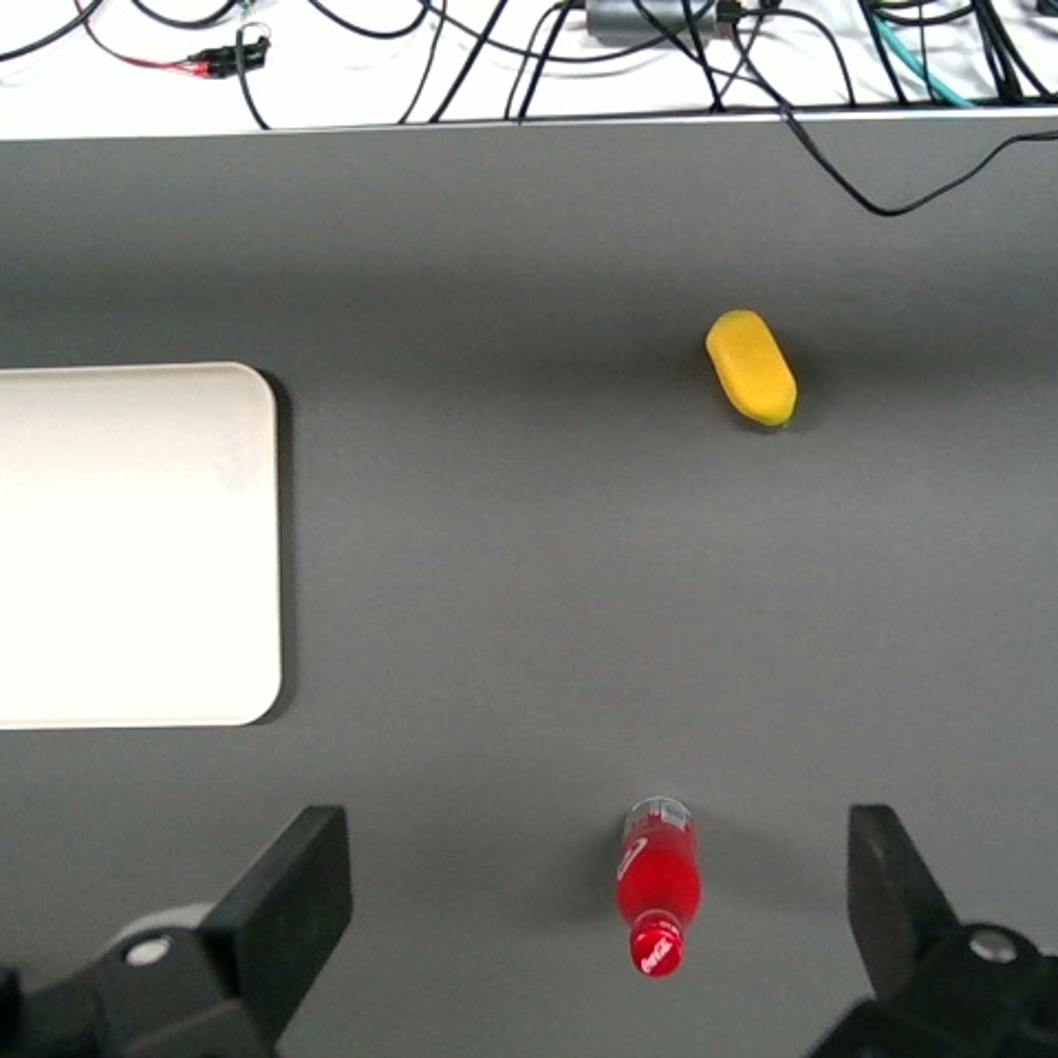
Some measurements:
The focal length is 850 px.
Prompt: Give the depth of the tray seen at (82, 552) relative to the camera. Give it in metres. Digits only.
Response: 0.629

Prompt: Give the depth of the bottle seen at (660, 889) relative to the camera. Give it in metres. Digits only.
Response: 0.481

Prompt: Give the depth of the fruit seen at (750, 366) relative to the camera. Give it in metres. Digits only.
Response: 0.577

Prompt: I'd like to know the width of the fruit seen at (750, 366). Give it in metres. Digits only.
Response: 0.046

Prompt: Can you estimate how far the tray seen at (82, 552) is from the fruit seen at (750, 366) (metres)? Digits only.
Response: 0.511

